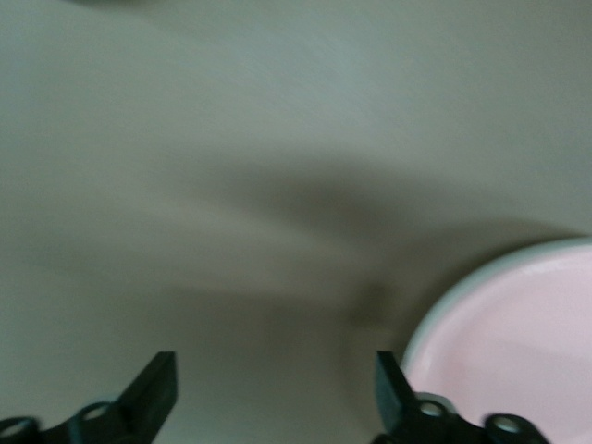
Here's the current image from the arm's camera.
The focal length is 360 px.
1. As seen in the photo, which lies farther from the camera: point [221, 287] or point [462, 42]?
Point [221, 287]
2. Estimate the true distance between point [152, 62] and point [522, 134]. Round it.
~8 inches
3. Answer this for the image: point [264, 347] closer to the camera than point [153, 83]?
Nope
